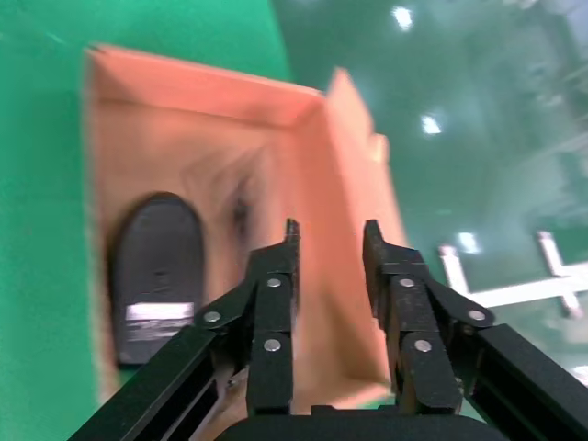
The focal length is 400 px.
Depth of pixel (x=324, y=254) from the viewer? About 0.320 meters.
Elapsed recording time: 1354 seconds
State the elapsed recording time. 1354 seconds
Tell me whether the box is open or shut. The box is open.
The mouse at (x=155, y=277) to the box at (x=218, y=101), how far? About 0.142 meters, straight-line.
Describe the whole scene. A brownish-orange box sits on a green surface, with a rounded black object bearing a pale label inside it. Black gripper fingers reach in from the bottom of the view. A blurry, shiny green floor and a white frame-like object appear off to the right.
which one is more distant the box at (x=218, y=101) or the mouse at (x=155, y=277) The box, I'd say.
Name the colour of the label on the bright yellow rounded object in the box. The object is black; its label is white.
